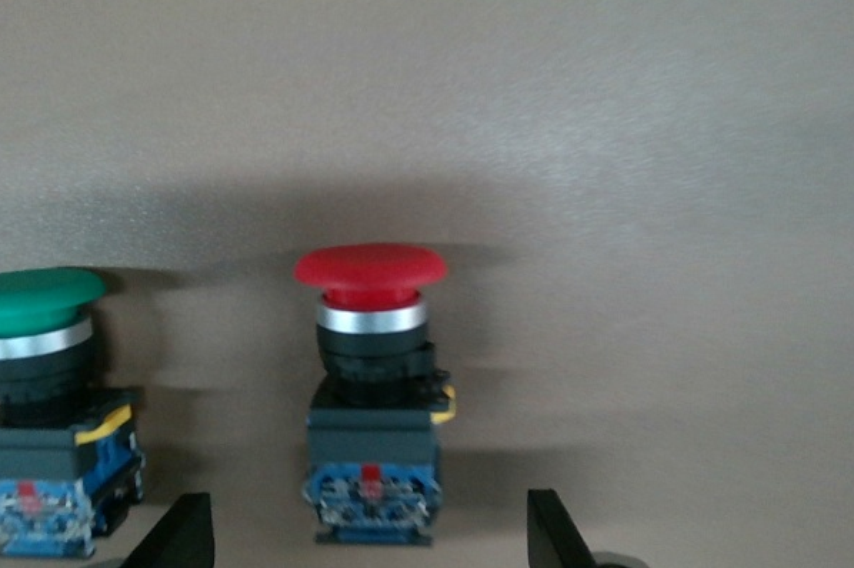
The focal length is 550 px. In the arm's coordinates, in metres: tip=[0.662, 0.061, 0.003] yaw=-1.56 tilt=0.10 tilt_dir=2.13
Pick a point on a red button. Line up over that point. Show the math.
Red button: at (376, 277)
Spot straight below the gripper: (369, 503)
Gap right in the image ≈ 0.006 m
Gap up in the image ≈ 0.069 m
Image right, in the arm's axes = (cos(yaw), sin(yaw)) = (cos(-1.56), sin(-1.56)) = (0.011, -1.000)
Image up, in the arm's axes = (-sin(yaw), cos(yaw)) = (1.000, 0.011)
Move = gap right × image right + gap up × image up = 0.006 × (0.011, -1.000) + 0.069 × (1.000, 0.011) = (0.069, -0.005) m
New position = tip + move = (0.662, 0.061) + (0.069, -0.005) = (0.731, 0.056) m
Distance to move = √(0.069² + (-0.005)²) = 0.069 m
Lined up already (within 0.02 m)? 0.069 ≥ 0.02, so no
